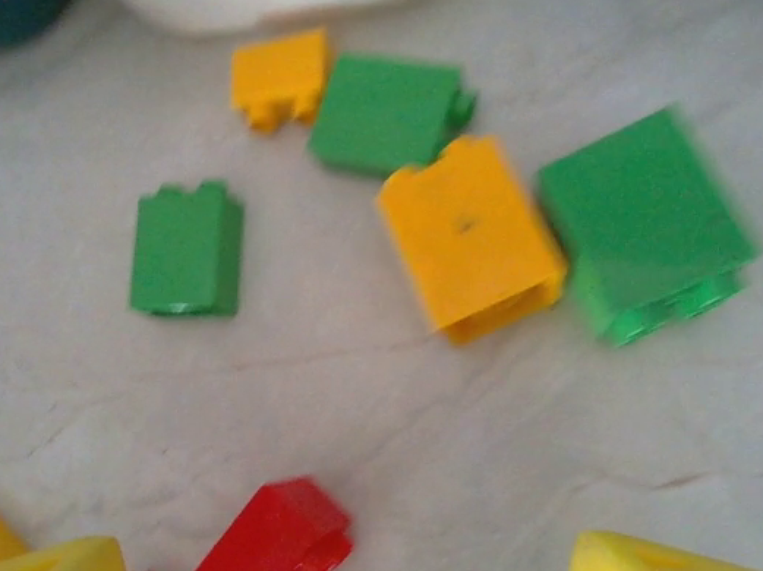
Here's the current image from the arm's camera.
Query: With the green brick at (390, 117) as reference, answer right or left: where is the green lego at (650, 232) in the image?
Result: right
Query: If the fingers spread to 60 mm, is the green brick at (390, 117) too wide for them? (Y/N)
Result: N
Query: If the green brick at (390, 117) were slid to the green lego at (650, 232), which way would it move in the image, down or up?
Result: down
